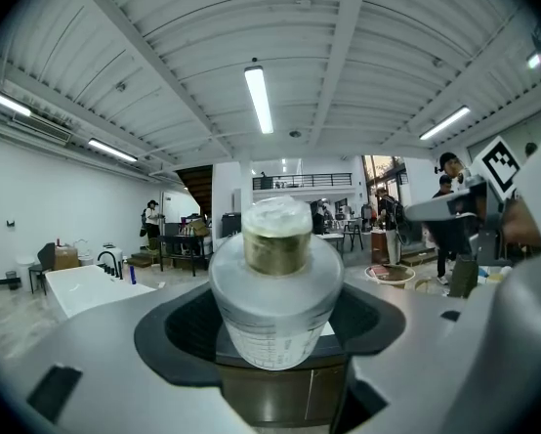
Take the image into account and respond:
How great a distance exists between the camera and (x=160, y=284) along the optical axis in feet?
7.31

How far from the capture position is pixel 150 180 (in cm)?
367.4

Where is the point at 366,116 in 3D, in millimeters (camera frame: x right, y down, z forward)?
(1728, -1789, 2005)

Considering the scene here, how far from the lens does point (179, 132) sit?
232.2 cm

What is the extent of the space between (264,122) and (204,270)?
3234 millimetres

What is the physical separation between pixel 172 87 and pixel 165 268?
3.64 m

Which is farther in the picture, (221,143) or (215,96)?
(221,143)

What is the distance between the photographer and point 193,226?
327.9 centimetres

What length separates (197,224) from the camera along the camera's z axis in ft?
11.24

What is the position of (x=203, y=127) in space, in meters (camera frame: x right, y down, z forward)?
(-1.107, -1.450, 2.049)

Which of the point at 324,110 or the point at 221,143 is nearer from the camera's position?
the point at 324,110

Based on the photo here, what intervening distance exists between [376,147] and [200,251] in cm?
510.0

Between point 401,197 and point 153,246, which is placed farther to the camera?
point 401,197

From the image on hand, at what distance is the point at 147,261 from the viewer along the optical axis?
3116 mm

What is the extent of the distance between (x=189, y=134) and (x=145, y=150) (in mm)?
1085

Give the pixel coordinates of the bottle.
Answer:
(274,294)

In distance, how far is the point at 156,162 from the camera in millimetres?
3304

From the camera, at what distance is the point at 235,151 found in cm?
327.2
